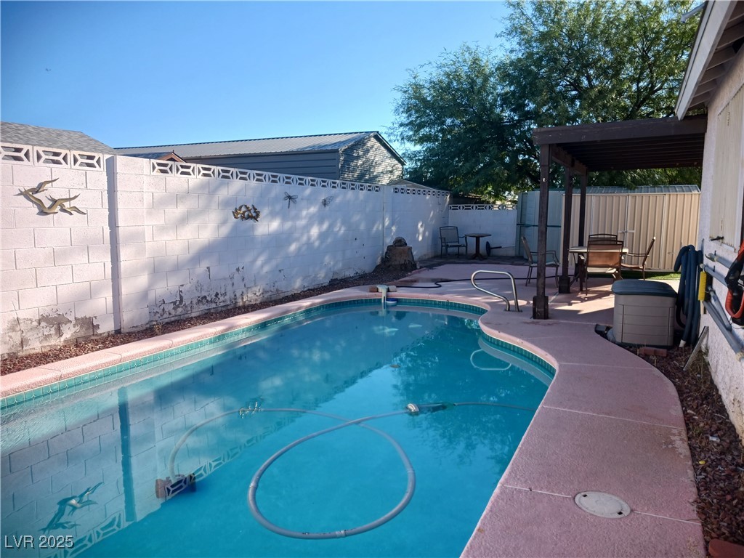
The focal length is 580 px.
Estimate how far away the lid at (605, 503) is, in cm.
278.9
